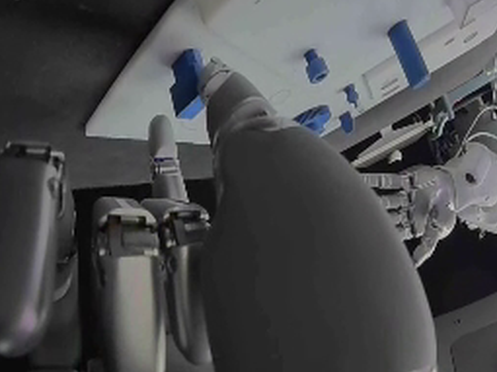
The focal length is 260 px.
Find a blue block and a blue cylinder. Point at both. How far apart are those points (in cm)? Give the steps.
Blue block: pixel (188, 67), depth ≈ 13.0 cm
Blue cylinder: pixel (412, 61), depth ≈ 14.1 cm
Gap in the image plane ≈ 14.4 cm
Depth gap = 14.1 - 13.0 = 1.1 cm
Straight-line distance = sqrt(gap in the image plane^2 + depth gap^2) = sqrt(14.4^2 + 1.1^2) = 14.4 cm
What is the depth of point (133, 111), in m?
0.169
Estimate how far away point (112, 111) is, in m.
0.159
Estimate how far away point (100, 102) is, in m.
0.152
